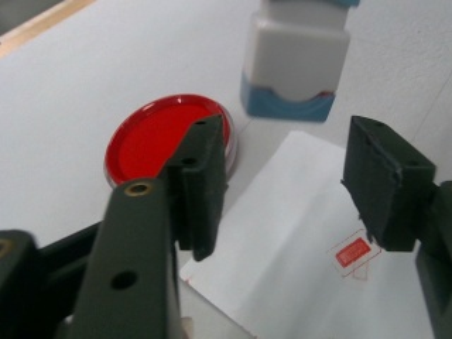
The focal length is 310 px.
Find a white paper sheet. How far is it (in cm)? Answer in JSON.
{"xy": [284, 233], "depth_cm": 14.9}
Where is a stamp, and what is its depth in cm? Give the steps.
Pixel: (294, 64)
Opposite edges: (246, 48), (342, 65)
Span in pixels = √((342 - 246)² + (65 - 48)²) = 97 px
Real span ≈ 2.6 cm
Distance = focal length × real span / span in pixels = 310 × 2.6 / 97 = 8.3 cm
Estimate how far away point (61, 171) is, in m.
0.202
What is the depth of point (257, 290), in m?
0.136
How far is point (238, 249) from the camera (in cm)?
14.9
